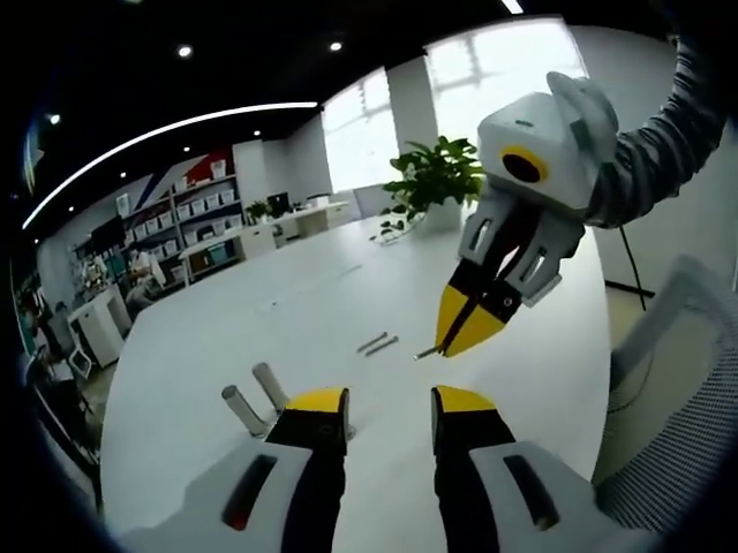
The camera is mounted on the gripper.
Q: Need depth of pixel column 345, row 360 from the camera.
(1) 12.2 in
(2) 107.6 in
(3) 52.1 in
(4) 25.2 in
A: 1
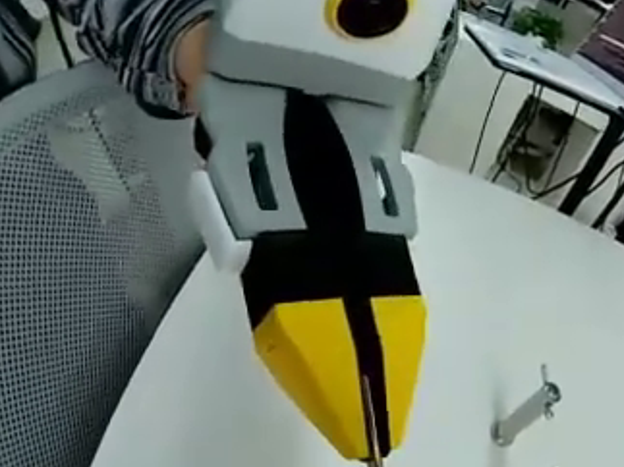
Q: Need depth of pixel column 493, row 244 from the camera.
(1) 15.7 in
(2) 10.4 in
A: 1
